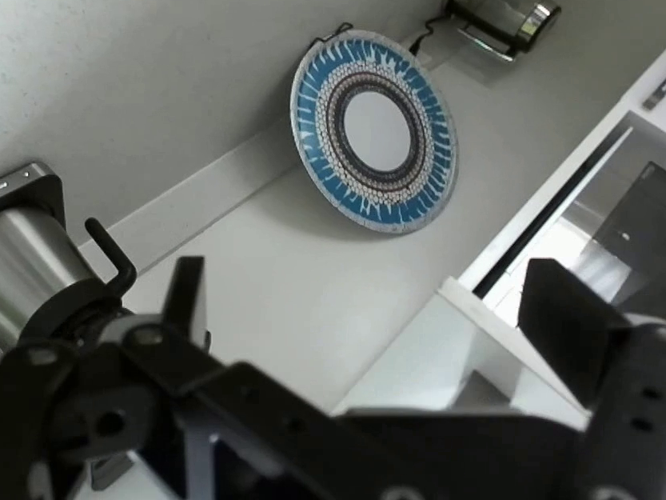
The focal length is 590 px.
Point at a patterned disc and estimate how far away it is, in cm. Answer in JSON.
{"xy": [374, 133], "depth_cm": 117.6}
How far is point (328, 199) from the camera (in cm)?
108.1
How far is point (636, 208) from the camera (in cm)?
77.9
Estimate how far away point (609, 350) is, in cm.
12.2
